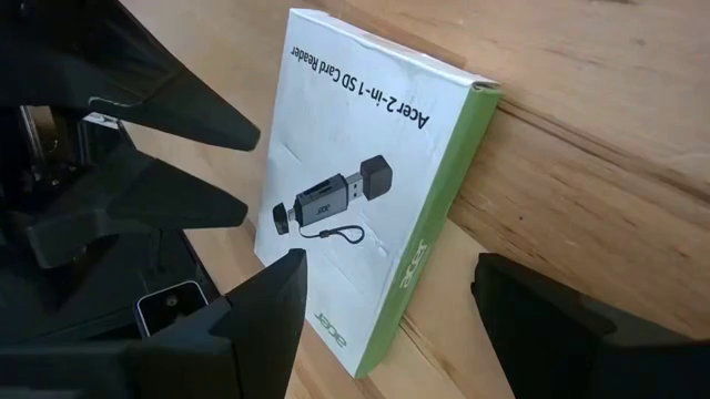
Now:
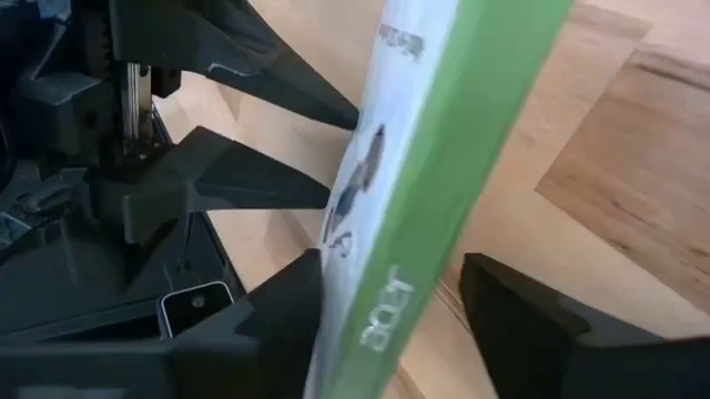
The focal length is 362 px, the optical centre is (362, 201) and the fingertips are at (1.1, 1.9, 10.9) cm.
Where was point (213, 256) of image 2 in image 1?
[186, 257]
